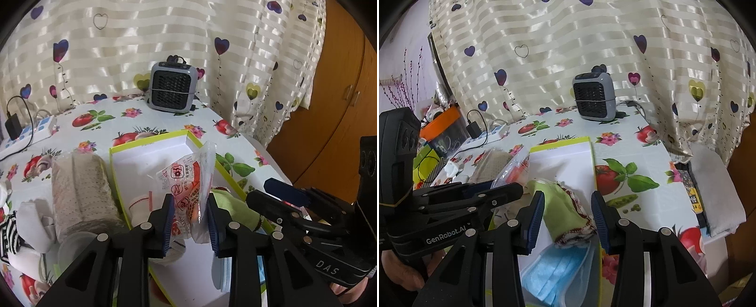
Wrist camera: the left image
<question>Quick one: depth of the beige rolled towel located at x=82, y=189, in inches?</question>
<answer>Somewhere near 4.8 in.</answer>
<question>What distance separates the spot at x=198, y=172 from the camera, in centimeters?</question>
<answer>12.0 cm from the camera.</answer>
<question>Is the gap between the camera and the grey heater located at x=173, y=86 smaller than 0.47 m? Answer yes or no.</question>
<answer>Yes</answer>
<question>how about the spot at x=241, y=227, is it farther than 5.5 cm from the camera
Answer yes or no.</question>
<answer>Yes</answer>
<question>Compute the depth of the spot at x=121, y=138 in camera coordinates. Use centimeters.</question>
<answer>I'd estimate 27.6 cm.</answer>
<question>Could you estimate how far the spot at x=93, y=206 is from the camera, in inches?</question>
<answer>Close to 4.6 in.</answer>
